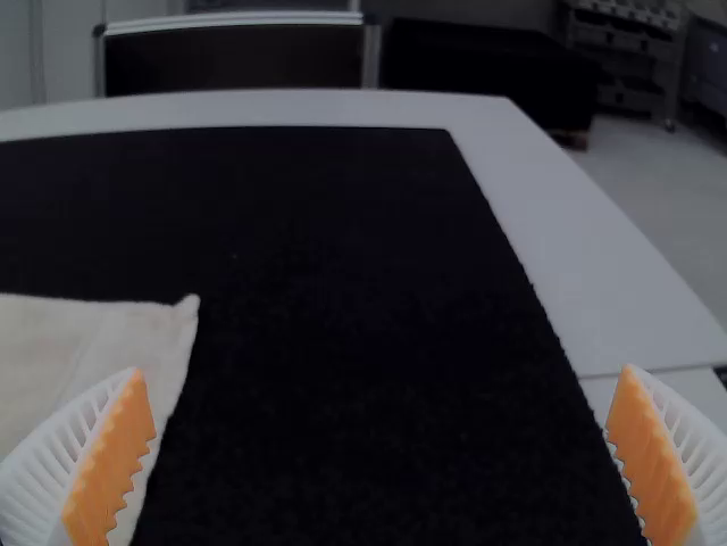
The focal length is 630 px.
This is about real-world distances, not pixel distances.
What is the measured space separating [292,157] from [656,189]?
2.648 meters

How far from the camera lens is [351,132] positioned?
2.710 ft

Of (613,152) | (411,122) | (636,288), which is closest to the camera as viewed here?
(636,288)

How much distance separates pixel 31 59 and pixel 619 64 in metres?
3.808

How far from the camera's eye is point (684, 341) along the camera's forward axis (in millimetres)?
470

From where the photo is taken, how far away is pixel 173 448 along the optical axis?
0.336 m

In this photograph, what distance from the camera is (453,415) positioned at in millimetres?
378

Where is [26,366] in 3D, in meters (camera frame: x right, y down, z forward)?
(-0.244, 0.058, 0.376)

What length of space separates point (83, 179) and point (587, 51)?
3.699 metres

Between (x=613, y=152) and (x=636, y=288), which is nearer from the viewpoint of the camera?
(x=636, y=288)

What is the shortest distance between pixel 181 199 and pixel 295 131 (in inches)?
9.83

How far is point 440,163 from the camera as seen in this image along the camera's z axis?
0.747 meters

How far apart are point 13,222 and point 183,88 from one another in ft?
3.655

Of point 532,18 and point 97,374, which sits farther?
point 532,18

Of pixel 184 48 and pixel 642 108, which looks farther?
pixel 642 108

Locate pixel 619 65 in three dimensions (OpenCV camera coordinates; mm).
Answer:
(1660, -1470, 3668)

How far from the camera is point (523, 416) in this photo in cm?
37.8

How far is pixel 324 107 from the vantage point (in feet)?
3.148

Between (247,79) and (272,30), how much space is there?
0.152 meters

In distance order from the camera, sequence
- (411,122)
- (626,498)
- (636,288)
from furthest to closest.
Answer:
1. (411,122)
2. (636,288)
3. (626,498)

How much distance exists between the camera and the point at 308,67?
1549mm

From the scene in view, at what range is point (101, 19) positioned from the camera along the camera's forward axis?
304.6 centimetres

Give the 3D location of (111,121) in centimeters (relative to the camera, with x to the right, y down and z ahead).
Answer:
(-41.6, -26.1, 89.4)
